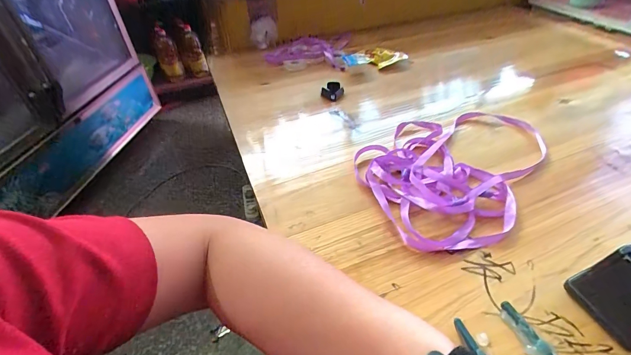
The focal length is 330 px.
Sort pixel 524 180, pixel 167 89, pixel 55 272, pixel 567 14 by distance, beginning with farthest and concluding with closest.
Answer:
pixel 167 89 → pixel 567 14 → pixel 524 180 → pixel 55 272

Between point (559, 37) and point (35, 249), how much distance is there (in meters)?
0.97

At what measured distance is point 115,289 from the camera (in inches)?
8.24

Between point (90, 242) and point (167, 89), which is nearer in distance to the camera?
point (90, 242)

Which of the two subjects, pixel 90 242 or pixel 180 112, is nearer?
pixel 90 242

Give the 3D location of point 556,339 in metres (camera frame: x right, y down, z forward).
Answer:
(0.191, 0.129, 0.261)

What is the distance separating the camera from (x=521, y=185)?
0.39 metres

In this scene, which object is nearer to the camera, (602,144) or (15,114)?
(602,144)

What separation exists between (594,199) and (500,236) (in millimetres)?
138

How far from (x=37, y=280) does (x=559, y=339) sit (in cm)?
36.4

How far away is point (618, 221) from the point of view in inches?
13.54

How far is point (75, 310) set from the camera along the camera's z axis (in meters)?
0.19

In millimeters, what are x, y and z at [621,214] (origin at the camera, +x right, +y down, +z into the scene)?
(326, 39, 351)

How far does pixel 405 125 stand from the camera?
1.551 feet

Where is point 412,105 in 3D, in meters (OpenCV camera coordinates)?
(0.170, -0.127, 0.577)

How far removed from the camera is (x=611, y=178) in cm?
39.5

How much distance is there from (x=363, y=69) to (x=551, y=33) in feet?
1.58

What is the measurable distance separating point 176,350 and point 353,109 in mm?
889

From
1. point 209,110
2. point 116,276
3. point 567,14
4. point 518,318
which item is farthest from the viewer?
point 209,110

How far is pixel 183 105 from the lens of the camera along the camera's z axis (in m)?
2.08

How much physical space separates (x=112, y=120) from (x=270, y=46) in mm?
1340

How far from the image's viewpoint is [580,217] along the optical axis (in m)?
0.35

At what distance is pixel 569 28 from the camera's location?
2.495ft
